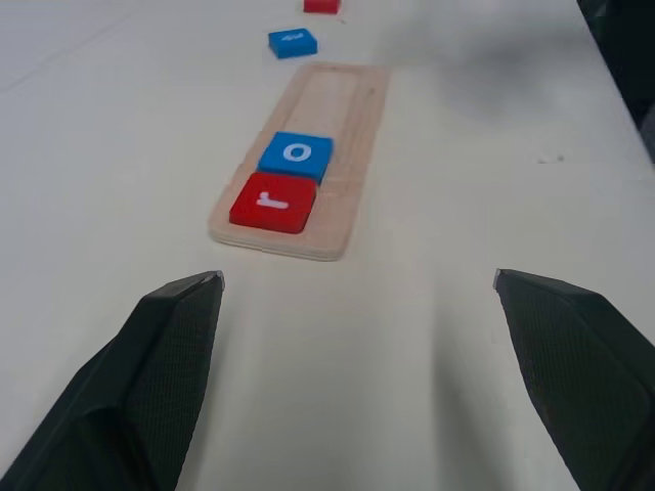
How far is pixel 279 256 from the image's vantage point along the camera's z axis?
6.47 inches

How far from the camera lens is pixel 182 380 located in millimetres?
77

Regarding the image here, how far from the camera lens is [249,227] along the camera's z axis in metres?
0.169

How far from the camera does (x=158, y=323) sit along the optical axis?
0.071 m

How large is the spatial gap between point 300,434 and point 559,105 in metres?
0.246

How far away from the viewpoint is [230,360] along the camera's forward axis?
0.134 metres

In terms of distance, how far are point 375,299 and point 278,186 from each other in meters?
0.067

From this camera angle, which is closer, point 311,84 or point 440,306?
point 440,306

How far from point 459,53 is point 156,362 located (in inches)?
12.34

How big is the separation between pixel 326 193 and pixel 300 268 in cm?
4.2

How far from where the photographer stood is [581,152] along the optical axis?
0.215m

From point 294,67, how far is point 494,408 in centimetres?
25.4

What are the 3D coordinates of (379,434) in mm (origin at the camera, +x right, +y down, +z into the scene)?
(15, 55, 118)

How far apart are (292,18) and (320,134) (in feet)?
0.636

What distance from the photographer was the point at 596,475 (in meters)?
0.067

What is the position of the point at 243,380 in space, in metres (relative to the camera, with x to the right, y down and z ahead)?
(-0.027, 0.043, 0.129)

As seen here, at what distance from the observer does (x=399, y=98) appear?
25.4 cm

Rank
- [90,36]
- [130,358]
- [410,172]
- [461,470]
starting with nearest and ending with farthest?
[130,358]
[461,470]
[410,172]
[90,36]

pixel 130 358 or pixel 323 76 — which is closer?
pixel 130 358

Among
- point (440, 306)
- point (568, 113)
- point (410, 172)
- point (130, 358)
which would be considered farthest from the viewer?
point (568, 113)

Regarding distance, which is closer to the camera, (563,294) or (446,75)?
(563,294)

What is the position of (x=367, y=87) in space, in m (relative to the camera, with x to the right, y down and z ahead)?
(0.026, -0.104, 0.262)

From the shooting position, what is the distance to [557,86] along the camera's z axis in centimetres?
26.7
